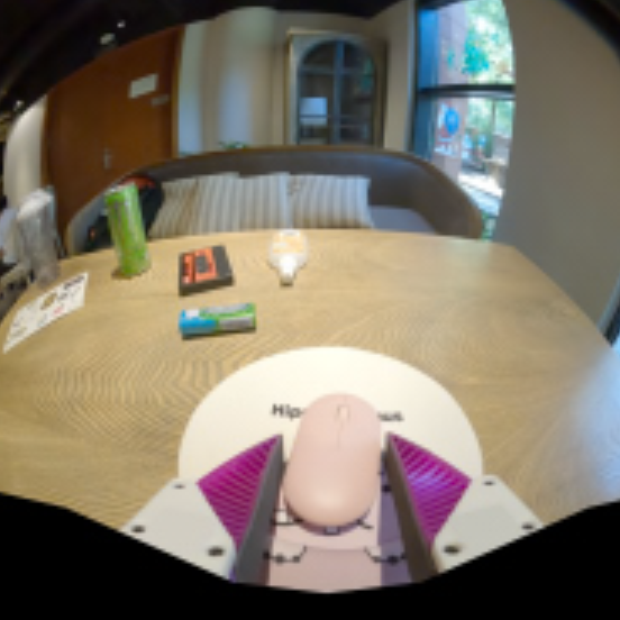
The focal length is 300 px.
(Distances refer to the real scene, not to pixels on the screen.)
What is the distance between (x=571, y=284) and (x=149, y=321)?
117.0 cm

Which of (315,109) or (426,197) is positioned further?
(315,109)

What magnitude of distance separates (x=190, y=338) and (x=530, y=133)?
132.1 cm

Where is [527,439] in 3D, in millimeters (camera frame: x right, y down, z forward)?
(191, 113, 187)

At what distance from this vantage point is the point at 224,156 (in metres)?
1.330

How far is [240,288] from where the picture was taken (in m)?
0.386

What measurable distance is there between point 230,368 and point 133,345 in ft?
0.432

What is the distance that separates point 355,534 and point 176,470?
0.135 m

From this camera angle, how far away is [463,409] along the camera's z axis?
0.734ft

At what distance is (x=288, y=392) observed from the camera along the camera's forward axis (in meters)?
0.241

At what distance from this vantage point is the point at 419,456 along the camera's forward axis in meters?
0.120

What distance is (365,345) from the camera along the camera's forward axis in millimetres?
294

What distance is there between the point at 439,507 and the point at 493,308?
0.356 meters

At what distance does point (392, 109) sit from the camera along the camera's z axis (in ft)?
6.376

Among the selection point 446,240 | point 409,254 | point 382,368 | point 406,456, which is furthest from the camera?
point 446,240

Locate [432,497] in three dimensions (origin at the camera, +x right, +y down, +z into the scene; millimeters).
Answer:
(44, 68, 85)

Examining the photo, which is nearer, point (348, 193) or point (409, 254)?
point (409, 254)

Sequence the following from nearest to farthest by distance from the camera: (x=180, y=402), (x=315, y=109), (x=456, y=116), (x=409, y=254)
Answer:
(x=180, y=402) → (x=409, y=254) → (x=456, y=116) → (x=315, y=109)

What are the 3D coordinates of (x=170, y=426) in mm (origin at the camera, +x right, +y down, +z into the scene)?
(-118, 94, 211)

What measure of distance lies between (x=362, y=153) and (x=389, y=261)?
1.086m

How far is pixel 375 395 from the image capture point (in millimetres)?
236

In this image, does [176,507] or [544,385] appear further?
[544,385]

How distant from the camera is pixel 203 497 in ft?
0.284
